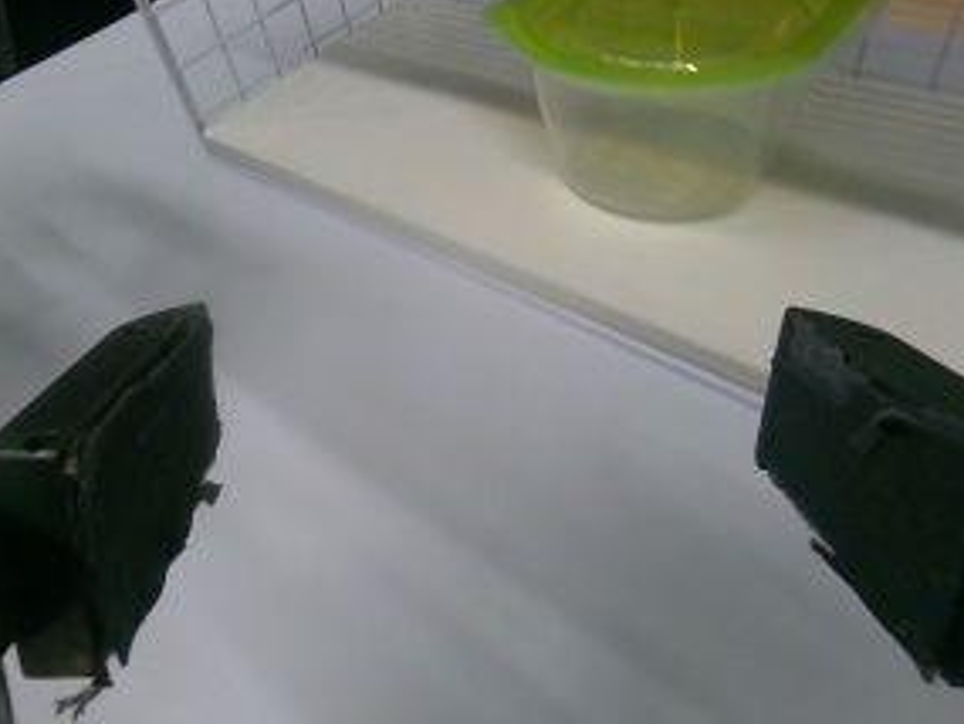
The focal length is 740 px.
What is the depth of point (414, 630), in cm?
18.2
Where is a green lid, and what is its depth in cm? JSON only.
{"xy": [678, 5], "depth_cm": 25.1}
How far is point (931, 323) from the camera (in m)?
0.200
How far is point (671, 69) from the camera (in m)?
0.196
